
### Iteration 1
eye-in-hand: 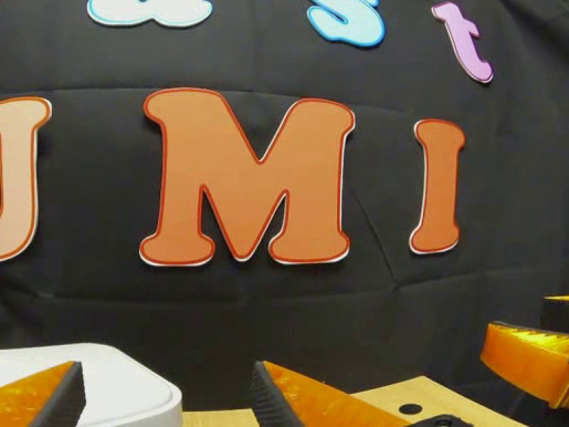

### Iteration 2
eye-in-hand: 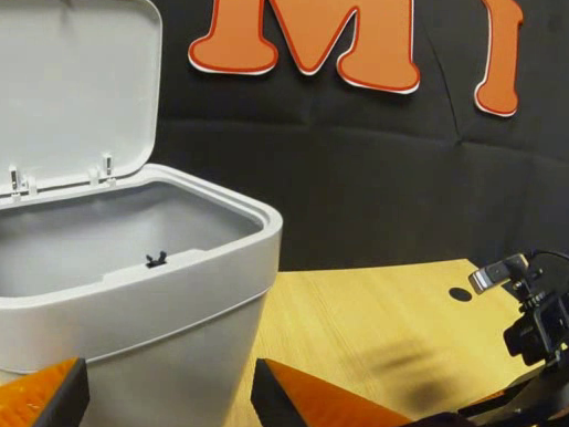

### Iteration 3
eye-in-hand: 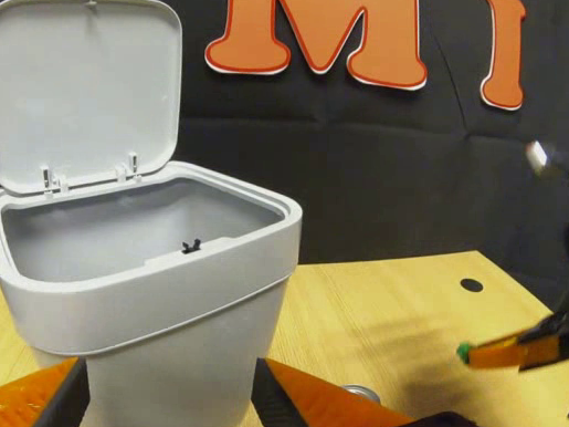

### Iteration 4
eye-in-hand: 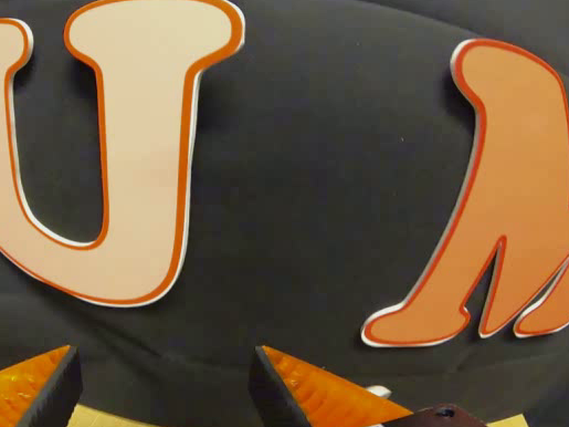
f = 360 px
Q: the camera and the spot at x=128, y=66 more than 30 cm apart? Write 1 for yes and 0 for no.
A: 0
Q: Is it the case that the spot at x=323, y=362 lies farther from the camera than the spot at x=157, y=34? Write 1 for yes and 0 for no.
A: 1
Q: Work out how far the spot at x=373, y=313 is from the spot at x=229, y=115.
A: about 20.3 cm
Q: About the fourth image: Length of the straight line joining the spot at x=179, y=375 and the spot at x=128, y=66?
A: about 31.5 cm
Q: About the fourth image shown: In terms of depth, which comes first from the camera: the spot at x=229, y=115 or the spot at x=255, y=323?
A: the spot at x=229, y=115
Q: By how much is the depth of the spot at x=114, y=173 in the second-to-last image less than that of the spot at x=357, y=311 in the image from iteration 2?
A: 27.1 cm
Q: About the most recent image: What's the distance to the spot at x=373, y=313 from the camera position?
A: about 27.4 cm
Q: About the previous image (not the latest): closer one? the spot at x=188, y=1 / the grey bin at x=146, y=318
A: the grey bin at x=146, y=318
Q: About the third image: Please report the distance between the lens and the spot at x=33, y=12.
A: about 20.4 cm
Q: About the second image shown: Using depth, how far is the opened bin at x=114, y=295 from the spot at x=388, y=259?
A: about 67.3 cm
